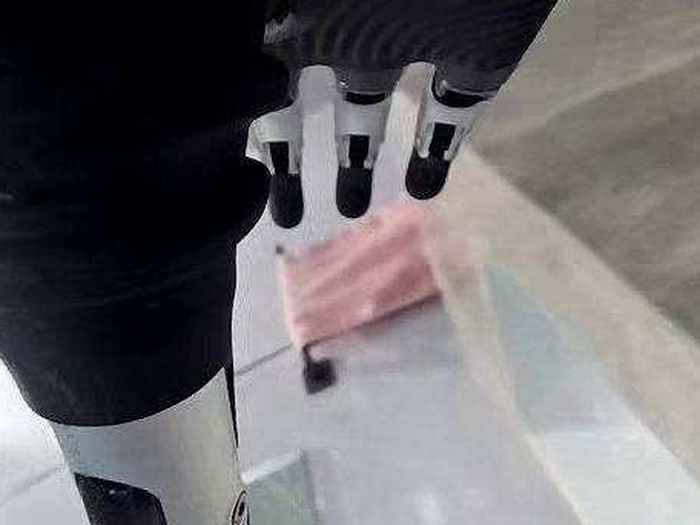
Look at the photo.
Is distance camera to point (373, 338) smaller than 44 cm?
nope

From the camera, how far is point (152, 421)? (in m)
about 0.064 m

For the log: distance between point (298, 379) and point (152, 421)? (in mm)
about 789 mm

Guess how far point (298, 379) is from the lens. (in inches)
about 32.6 in

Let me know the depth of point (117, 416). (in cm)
about 6.1 cm

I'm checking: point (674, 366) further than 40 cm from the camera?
nope

